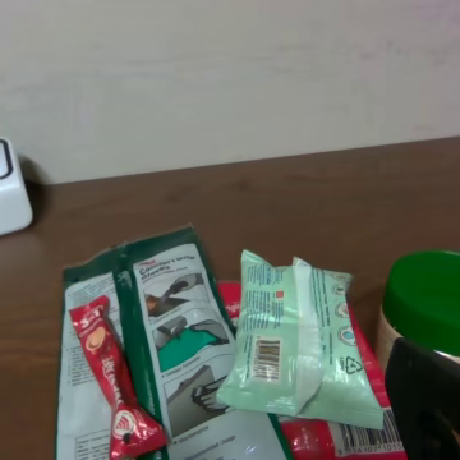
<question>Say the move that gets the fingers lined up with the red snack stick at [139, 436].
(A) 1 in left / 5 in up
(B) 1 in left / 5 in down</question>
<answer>B</answer>
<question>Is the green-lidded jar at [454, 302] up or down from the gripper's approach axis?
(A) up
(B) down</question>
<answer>B</answer>
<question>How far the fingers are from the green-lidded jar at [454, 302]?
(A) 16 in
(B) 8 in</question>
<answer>B</answer>
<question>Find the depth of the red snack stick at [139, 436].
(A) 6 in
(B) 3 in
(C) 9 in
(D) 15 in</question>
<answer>C</answer>
